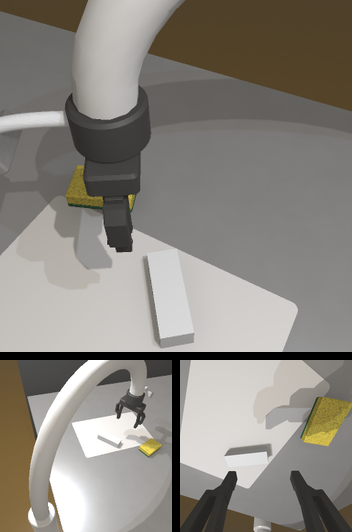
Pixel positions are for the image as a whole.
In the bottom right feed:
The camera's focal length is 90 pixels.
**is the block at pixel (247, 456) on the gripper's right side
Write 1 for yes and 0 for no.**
0

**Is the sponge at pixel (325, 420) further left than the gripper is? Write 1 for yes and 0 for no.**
0

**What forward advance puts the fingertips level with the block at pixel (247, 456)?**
About 9.1 cm, forward only.

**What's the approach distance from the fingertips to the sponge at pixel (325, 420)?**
About 8.9 cm along the axis.

